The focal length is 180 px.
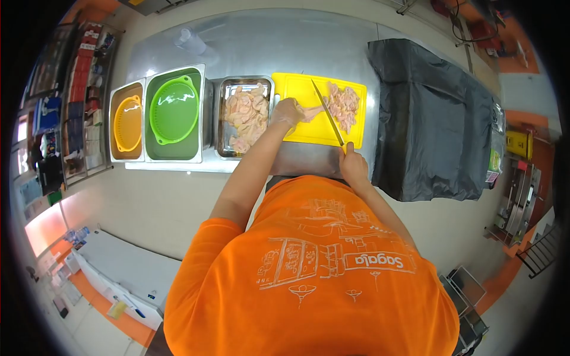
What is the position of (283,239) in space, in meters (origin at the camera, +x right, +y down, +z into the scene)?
(-0.007, 0.082, 0.248)

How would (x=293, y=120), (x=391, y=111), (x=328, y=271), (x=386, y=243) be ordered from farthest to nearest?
1. (x=391, y=111)
2. (x=293, y=120)
3. (x=386, y=243)
4. (x=328, y=271)

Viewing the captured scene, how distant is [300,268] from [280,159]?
50.7 cm

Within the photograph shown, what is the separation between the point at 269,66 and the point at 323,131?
30.8 cm

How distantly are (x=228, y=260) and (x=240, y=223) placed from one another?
7.44 inches

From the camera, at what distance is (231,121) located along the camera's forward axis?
1.953 feet

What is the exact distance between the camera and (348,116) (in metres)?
0.583

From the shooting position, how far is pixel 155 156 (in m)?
0.552

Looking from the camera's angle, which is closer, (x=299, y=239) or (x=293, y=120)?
(x=299, y=239)

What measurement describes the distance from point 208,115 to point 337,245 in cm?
58.4

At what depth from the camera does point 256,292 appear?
0.595 ft

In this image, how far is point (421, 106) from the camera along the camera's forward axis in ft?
1.489

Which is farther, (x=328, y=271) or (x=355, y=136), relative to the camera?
(x=355, y=136)

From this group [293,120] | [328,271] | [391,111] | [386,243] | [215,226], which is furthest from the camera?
[391,111]

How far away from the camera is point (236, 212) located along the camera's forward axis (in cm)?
39.8

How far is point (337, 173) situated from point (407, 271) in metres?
0.512

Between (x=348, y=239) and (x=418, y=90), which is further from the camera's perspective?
(x=418, y=90)

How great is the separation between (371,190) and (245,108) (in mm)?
475

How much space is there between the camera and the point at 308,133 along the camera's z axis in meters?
0.614

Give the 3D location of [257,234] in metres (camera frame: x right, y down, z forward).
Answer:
(-0.043, 0.076, 0.249)

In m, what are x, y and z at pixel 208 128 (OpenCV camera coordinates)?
(-0.289, -0.189, 0.600)

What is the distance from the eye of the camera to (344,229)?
0.285 metres

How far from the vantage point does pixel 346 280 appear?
0.192 m
